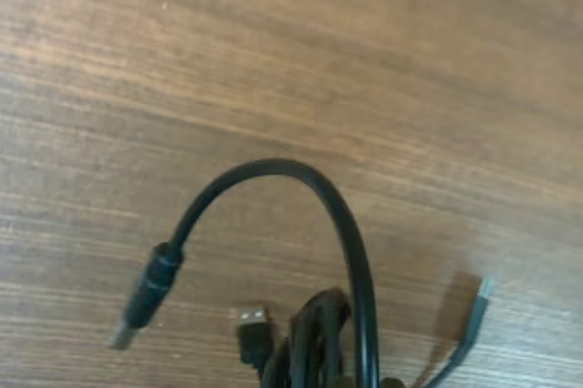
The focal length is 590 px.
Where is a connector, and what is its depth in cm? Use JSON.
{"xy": [159, 274], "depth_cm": 24.9}
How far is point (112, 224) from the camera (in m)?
0.246
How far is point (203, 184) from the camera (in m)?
0.262
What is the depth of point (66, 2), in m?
0.248
